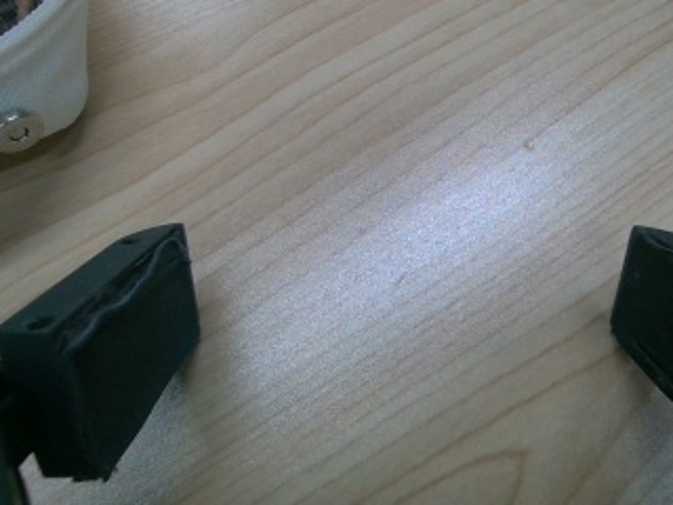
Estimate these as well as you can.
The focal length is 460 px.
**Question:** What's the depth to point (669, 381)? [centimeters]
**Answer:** Maybe 7.2cm.

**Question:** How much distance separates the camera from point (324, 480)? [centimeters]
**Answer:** 8.8cm or so.

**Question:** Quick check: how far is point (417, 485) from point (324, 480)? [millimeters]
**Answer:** Close to 18mm.

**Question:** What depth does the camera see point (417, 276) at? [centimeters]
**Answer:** Around 10.4cm.

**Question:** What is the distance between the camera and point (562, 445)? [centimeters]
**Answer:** I'd say 8.7cm.

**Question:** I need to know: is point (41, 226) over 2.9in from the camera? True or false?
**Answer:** True

